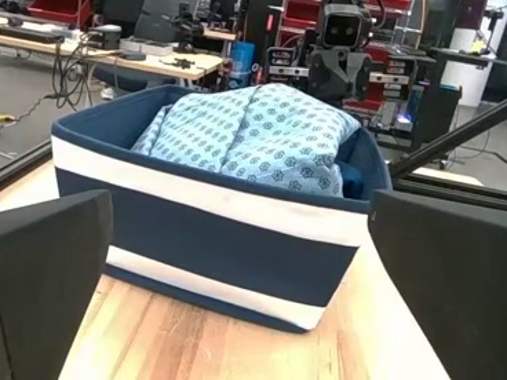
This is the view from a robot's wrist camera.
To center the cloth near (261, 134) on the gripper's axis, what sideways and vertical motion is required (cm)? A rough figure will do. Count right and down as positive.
[+4, +9]
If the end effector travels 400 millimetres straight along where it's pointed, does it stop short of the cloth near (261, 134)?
No
